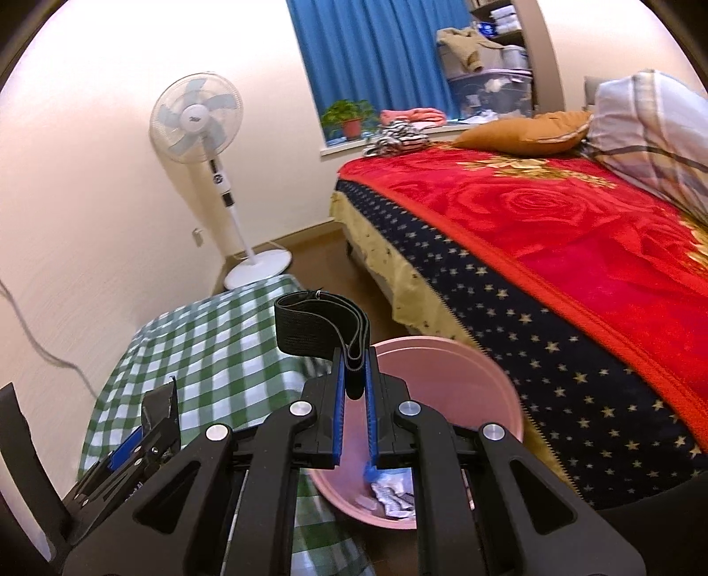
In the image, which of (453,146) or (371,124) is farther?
(371,124)

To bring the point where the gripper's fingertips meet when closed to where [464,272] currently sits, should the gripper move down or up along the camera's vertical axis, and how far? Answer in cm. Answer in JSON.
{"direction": "up", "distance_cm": 5.9}

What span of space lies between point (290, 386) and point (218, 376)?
0.138 metres

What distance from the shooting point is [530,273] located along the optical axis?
222 millimetres

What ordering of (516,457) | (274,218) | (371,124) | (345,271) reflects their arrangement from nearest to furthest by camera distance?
1. (516,457)
2. (345,271)
3. (274,218)
4. (371,124)

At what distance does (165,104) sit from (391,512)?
4.928 feet

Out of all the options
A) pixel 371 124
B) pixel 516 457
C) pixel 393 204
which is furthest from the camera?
pixel 371 124

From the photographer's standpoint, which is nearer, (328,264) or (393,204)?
(393,204)

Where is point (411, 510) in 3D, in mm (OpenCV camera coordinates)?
(91, 345, 318)

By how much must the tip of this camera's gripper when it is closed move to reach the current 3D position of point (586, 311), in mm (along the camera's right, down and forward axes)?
(188, -20, 31)

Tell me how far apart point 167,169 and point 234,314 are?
98.7 centimetres

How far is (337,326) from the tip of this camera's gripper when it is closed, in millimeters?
22

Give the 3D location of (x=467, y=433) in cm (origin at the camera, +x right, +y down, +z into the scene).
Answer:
(3.5, 4.3, 6.9)

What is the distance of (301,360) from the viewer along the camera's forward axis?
381mm

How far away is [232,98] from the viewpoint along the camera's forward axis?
893mm

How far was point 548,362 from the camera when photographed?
19.1cm

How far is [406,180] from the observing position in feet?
1.795

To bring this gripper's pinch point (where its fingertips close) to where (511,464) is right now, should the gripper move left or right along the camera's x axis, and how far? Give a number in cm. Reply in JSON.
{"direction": "right", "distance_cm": 4.1}

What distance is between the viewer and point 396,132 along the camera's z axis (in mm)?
802

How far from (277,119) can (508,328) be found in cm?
148.1

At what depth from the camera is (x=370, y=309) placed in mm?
1009

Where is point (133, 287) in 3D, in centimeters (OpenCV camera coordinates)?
(-65.0, -1.0, 61.0)

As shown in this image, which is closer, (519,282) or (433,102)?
(519,282)

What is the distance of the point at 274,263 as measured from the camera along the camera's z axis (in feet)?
4.441

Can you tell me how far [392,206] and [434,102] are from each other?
6.928 ft

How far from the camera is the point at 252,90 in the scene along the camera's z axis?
1088mm

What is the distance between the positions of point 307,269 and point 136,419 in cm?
108.1
